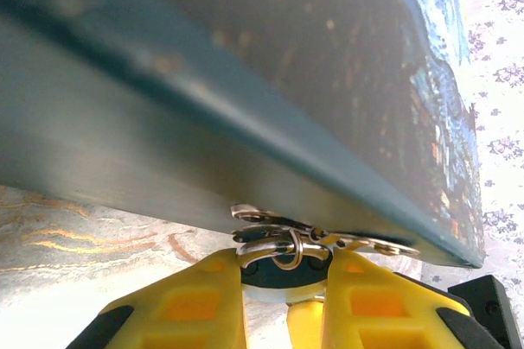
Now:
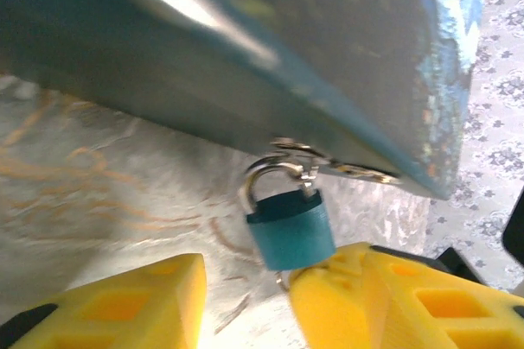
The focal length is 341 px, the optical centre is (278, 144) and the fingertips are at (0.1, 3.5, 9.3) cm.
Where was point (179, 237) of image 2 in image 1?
[135, 257]
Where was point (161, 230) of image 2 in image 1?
[112, 251]
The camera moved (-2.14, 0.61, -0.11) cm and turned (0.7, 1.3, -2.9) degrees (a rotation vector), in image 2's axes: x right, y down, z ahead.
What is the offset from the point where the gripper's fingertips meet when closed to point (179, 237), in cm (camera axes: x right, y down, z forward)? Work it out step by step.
Same point in image 1: (135, 257)
Lens distortion: small
With the camera's turn undone = (135, 257) rotated by (-0.7, -1.3, 2.9) degrees = (119, 255)
Disparity in x = 119 - 179 = -60 px
Pixels from centre = 119 - 278 = -159 px
Depth = (focal length · move right - pixels from centre · move ahead) / disparity = (341 · (-2.14) - (-159) · (-0.11)) / (-60) = (-729.74 - 17.49) / (-60) = -747.23 / (-60) = 12.5 cm
Right of the camera = (x - centre x) · depth / focal length = (179 - 278) · 12.5 / 341 = -3.6 cm
Down from the camera = (y - centre y) · depth / focal length = (237 - 144) · 12.5 / 341 = 3.4 cm
From the fingertips = (right, down, depth) - fingertips = (-3.6, 3.4, 12.5) - (0.1, 3.5, 9.3) = (-3.7, -0.1, 3.2) cm
Between the fingers? no
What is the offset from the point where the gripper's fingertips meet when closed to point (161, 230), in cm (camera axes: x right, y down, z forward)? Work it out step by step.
Same point in image 1: (112, 251)
Lens distortion: small
With the camera's turn undone = (112, 251) rotated by (-0.7, -1.3, 2.9) degrees = (96, 248)
Disparity in x = 96 - 161 = -65 px
Pixels from centre = 96 - 278 = -182 px
Depth = (focal length · move right - pixels from centre · move ahead) / disparity = (341 · (-2.14) - (-182) · (-0.11)) / (-65) = (-729.74 - 20.02) / (-65) = -749.76 / (-65) = 11.5 cm
Right of the camera = (x - centre x) · depth / focal length = (161 - 278) · 11.5 / 341 = -3.9 cm
Down from the camera = (y - centre y) · depth / focal length = (230 - 144) · 11.5 / 341 = 2.9 cm
From the fingertips = (right, down, depth) - fingertips = (-3.9, 2.9, 11.5) - (0.1, 3.5, 9.3) = (-4.0, -0.6, 2.2) cm
Between the fingers? no
